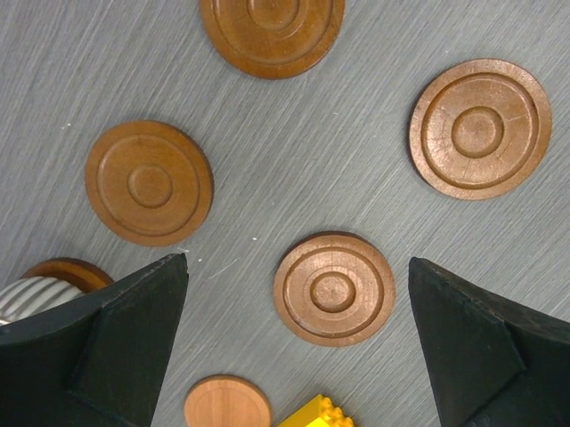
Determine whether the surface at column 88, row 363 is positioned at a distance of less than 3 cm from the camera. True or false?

false

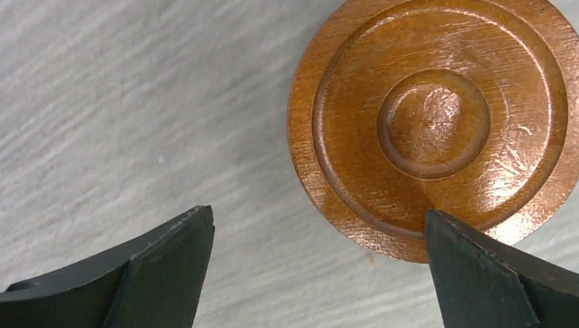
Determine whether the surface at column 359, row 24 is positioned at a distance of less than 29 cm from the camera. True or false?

true

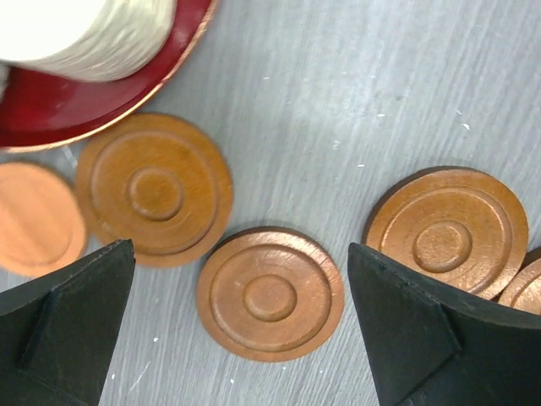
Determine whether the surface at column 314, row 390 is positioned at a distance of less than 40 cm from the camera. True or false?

true

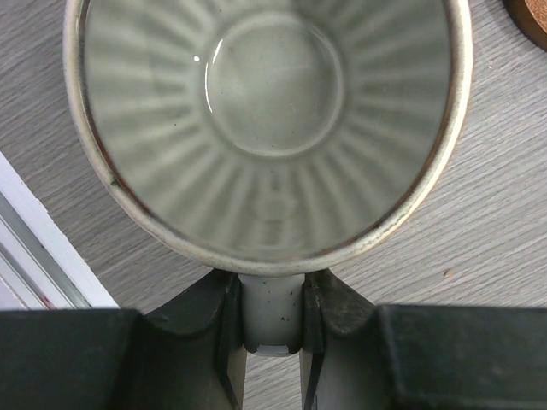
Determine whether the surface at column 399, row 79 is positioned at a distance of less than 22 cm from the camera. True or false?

true

